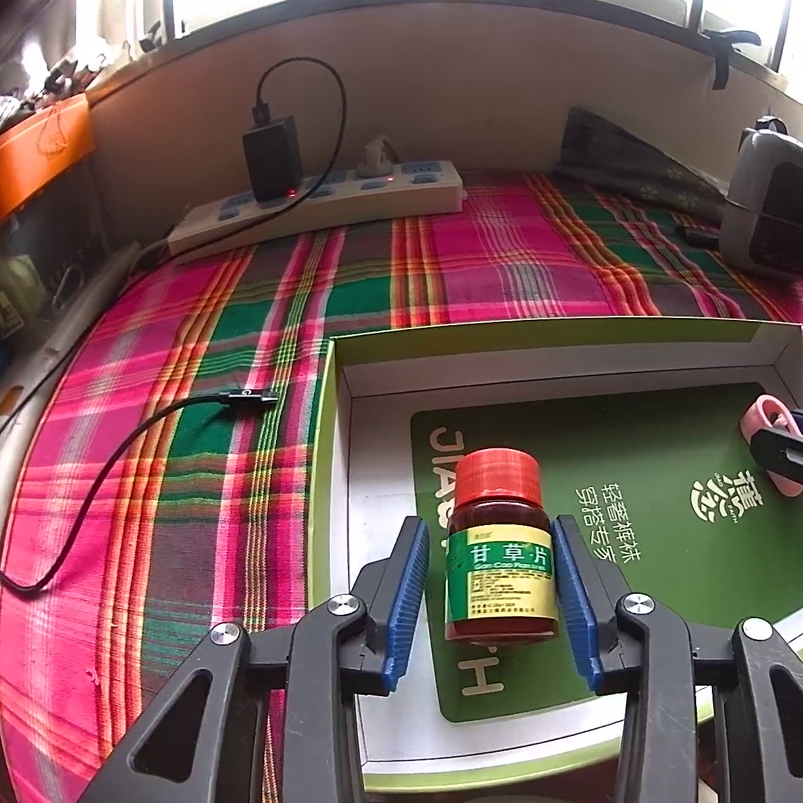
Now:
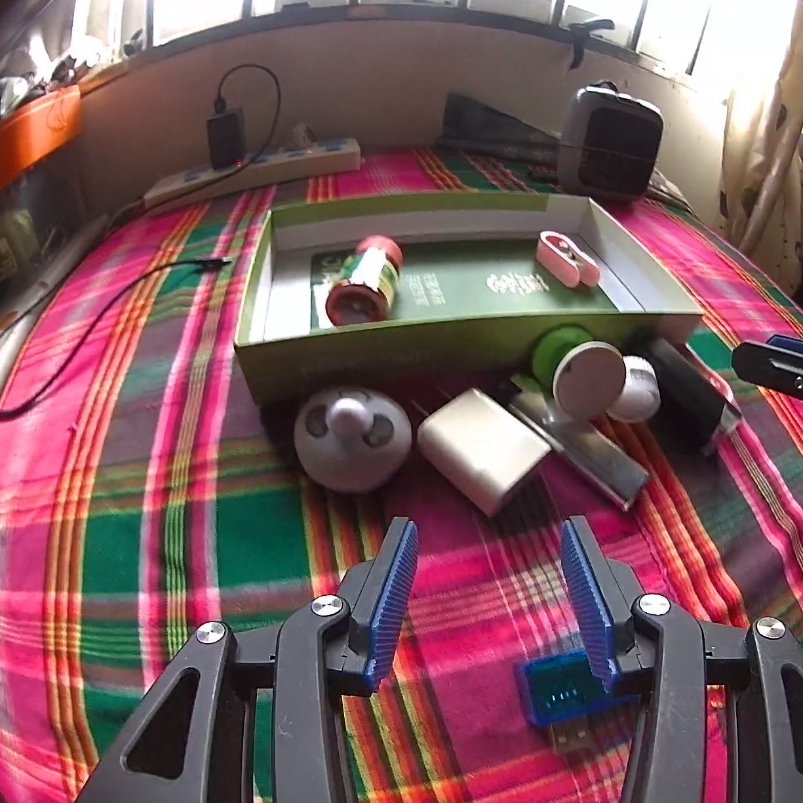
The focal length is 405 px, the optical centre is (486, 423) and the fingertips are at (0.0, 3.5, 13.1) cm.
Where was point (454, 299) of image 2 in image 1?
[651, 546]
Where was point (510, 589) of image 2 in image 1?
out of view
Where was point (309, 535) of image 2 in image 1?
out of view
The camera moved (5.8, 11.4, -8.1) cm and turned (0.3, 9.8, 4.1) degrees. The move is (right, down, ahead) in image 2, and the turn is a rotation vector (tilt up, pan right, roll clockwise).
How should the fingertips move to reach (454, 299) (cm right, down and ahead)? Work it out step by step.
Match in image 1: (651, 546)
Lens distortion: large, but it has little effect on this depth
Without the rotation = (651, 546) rotated by (-0.3, -9.8, -4.1) degrees = (583, 533)
Parallax in y = 533 - 299 = 234 px
Pixels from centre = 533 - 423 = 110 px
Depth = (focal length * move down - pixels from centre * move ahead) / parallax = (405 * 11.4 - 110 * (-8.1)) / 234 = (4617 - (-891)) / 234 = 5508 / 234 = 23.5 cm
Right of the camera ~ -1.9 cm
Down from the camera ~ -7.4 cm
Offset = (right, down, depth) - fingertips = (-1.9, -7.4, 23.5) - (0.0, 3.5, 13.1) = (-1.9, -10.9, 10.4) cm
Between the fingers? no
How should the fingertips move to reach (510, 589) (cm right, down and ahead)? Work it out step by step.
Match in image 1: out of view, so can't triangulate
Depth ~ 13.3 cm
Right of the camera ~ 0.9 cm
Down from the camera ~ 5.8 cm
Offset = (right, down, depth) - fingertips = (0.9, 5.8, 13.3) - (0.0, 3.5, 13.1) = (0.9, 2.3, 0.2) cm
Between the fingers? no
